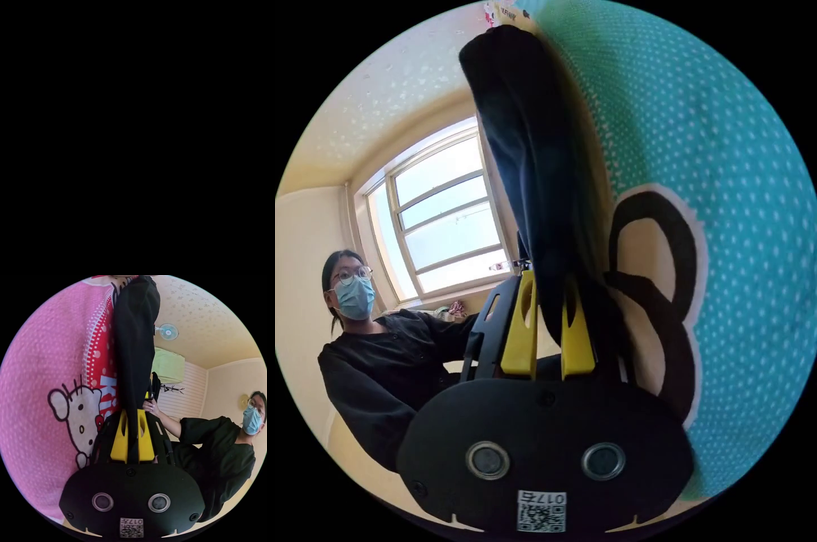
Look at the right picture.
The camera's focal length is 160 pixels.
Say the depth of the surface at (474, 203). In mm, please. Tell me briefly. From the viewpoint of this photo, the surface at (474, 203) is 1585 mm away.
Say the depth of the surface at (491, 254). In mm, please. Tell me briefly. From the viewpoint of this photo, the surface at (491, 254) is 1817 mm away.
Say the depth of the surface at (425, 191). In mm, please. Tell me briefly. From the viewpoint of this photo, the surface at (425, 191) is 1442 mm away.
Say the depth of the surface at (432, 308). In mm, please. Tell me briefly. From the viewpoint of this photo, the surface at (432, 308) is 1712 mm away.
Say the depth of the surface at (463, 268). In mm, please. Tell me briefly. From the viewpoint of this photo, the surface at (463, 268) is 1823 mm away.
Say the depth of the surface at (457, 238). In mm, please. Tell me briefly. From the viewpoint of this photo, the surface at (457, 238) is 1702 mm away.
